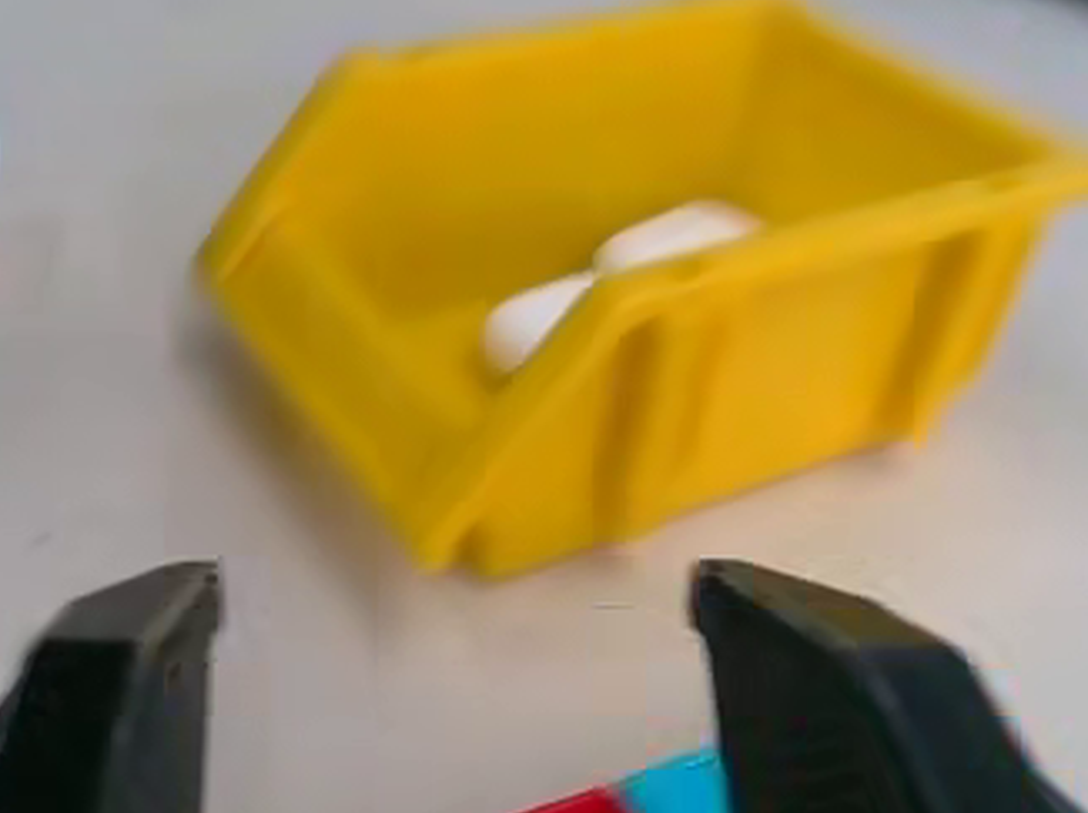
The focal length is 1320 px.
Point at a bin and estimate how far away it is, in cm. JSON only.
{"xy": [738, 118], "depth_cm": 38.5}
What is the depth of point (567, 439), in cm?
26.8
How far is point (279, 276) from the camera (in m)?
0.32
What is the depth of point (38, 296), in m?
0.39
